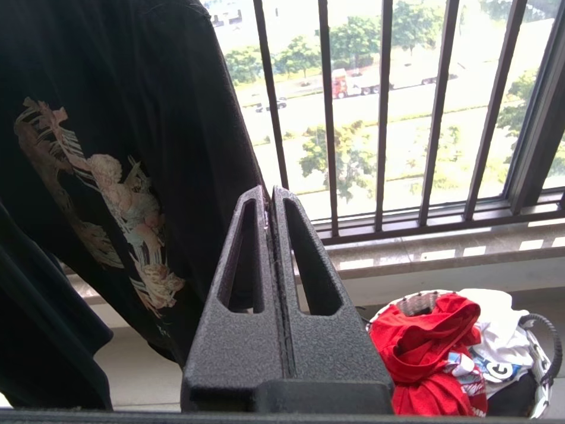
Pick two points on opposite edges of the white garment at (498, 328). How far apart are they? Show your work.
Real span ≈ 20.8 cm
Endpoints: (490, 289), (510, 383)
Apparent span = √((510 - 490)² + (383 - 289)²) = 96 px
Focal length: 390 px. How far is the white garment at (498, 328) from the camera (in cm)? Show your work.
Distance from the camera = focal length · real span / apparent span = 390 · 20.8 / 96 = 84.5 cm
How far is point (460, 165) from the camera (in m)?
1.048
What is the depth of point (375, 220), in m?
1.143
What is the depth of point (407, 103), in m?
0.927
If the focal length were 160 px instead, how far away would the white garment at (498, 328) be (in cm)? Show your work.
Distance from the camera = focal length · real span / apparent span = 160 · 20.8 / 96 = 34.7 cm
